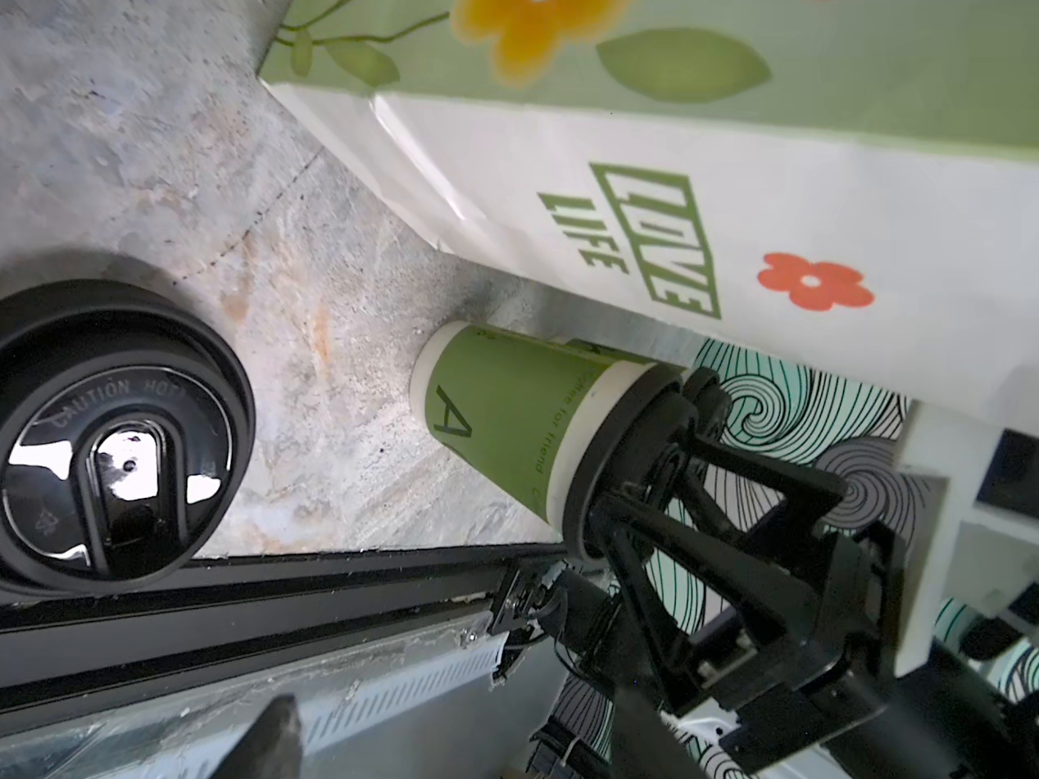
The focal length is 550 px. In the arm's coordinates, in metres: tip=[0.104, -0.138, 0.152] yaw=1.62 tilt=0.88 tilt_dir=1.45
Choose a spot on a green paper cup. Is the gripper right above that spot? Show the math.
Green paper cup: pixel (516, 399)
Going straight down, the gripper lands at: (140, 429)
Offset right in the image ≈ 0.136 m
Offset up in the image ≈ -0.046 m (measured in the arm's xy plane; from this camera angle, the point appears above the landing spot)
Image right, in the arm's axes = (cos(yaw), sin(yaw)) = (cos(1.62), sin(1.62)) = (-0.049, 0.999)
Image up, in the arm's axes = (-sin(yaw), cos(yaw)) = (-0.999, -0.049)
Move = offset right · image right + offset up · image up = 0.136 · (-0.049, 0.999) + (-0.046) · (-0.999, -0.049) = (0.039, 0.138) m
Goal = tip + move = (0.104, -0.138) + (0.039, 0.138) = (0.143, 0.000) m
Length of the move = √(0.039² + 0.138²) = 0.143 m
Lined up (within 0.02 m)? 0.143 ≥ 0.02, so no
